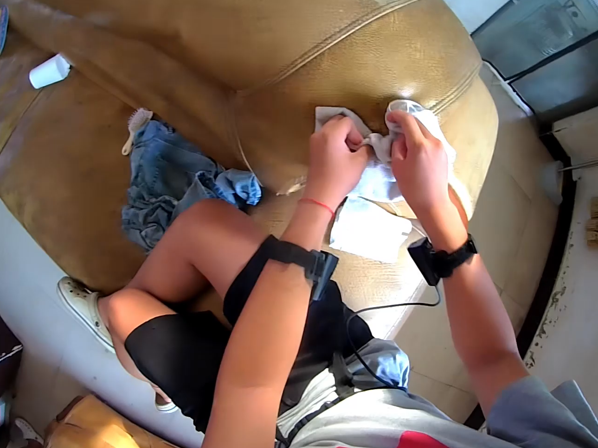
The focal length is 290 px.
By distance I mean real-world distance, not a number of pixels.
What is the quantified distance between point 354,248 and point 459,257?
0.306m

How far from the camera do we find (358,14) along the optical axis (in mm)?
309

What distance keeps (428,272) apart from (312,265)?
0.174m

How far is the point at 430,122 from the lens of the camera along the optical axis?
0.370m

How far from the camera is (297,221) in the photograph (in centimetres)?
34.8

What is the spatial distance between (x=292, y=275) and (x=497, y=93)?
176.8 centimetres

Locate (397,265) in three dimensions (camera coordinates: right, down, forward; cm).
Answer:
(23.2, 9.9, 63.8)

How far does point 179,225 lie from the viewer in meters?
0.468

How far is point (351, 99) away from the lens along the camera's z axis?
371 millimetres

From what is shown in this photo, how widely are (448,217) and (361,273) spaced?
32.2 centimetres

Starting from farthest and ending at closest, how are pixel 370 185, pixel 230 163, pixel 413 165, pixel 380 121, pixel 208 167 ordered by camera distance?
pixel 208 167 → pixel 230 163 → pixel 370 185 → pixel 380 121 → pixel 413 165

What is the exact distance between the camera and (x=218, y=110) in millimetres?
541

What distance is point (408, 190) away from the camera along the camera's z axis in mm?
342

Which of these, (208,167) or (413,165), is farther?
(208,167)

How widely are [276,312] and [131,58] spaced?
66.2 cm

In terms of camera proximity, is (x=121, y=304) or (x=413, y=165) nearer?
(x=413, y=165)

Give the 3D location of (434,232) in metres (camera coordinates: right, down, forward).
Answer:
(0.171, 0.011, 0.331)

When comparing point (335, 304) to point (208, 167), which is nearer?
point (335, 304)

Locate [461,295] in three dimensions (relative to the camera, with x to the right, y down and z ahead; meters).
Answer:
(0.212, 0.093, 0.319)

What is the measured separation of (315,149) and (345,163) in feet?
0.142

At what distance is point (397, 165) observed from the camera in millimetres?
351

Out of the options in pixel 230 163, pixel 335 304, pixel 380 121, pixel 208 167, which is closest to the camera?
pixel 380 121

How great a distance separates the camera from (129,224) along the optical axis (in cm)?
64.4
